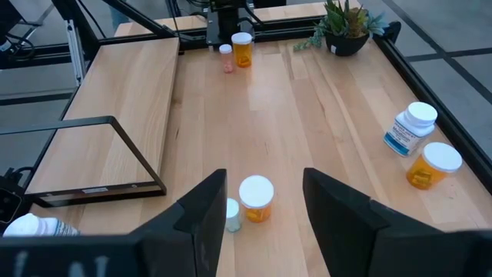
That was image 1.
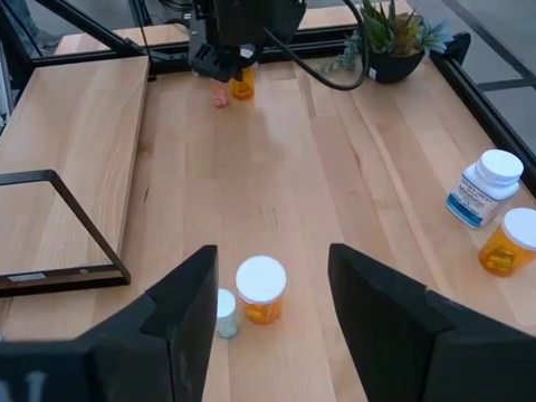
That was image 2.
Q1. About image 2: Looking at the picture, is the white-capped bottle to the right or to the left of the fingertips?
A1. right

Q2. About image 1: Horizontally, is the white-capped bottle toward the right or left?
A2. right

